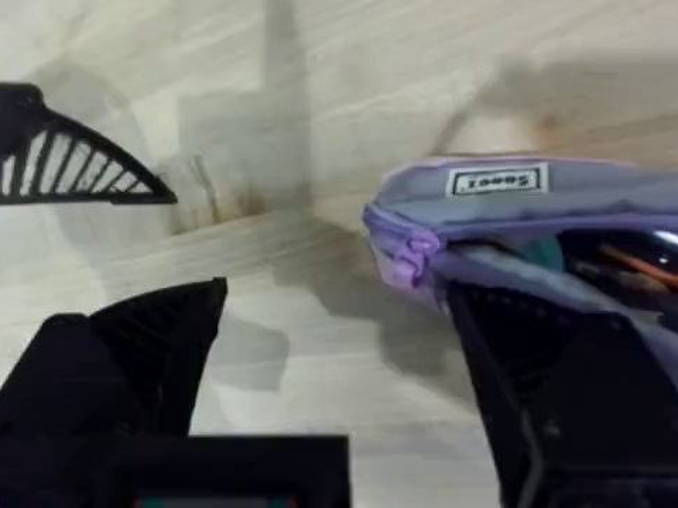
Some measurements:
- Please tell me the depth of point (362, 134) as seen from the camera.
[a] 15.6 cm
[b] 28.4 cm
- [b] 28.4 cm
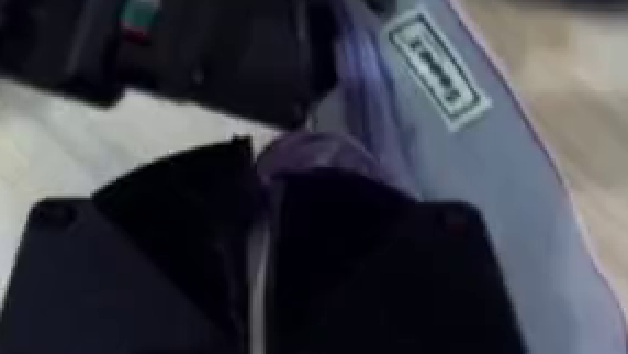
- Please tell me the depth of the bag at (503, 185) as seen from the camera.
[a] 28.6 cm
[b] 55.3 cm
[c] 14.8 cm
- [a] 28.6 cm
